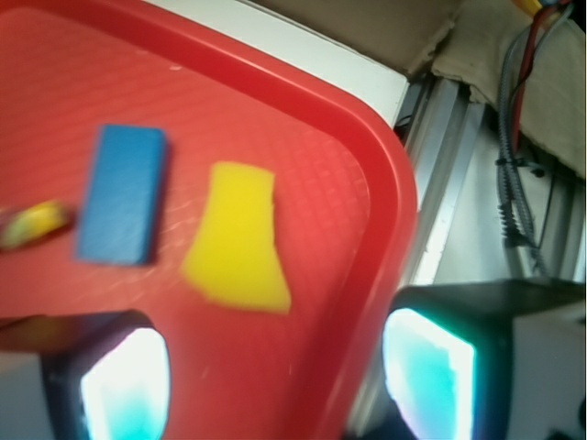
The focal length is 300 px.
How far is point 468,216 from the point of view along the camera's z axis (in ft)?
0.539

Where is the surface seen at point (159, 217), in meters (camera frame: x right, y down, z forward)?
(-0.056, -0.003, 0.141)

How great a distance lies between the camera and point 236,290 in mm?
116

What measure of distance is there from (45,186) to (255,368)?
0.131 m

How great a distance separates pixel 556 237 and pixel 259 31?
21.3 centimetres

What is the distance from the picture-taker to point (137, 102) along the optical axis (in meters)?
0.148

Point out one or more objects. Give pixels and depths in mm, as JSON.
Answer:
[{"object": "sponge", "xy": [237, 236], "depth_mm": 121}, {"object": "blue block", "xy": [121, 195], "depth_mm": 128}]

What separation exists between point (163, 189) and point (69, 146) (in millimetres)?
52

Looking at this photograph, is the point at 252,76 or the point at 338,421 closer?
the point at 338,421

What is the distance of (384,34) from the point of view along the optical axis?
16.3 centimetres

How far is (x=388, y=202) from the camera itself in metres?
0.145

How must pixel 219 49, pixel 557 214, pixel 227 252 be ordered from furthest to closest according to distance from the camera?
pixel 557 214 → pixel 219 49 → pixel 227 252

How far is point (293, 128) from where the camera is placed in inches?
6.15

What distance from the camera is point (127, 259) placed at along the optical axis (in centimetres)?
12.4

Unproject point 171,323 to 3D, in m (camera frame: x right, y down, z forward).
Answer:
(-0.049, 0.045, 0.135)

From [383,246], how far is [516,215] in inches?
3.30

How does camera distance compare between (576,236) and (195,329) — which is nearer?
(195,329)

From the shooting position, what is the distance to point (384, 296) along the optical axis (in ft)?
0.433
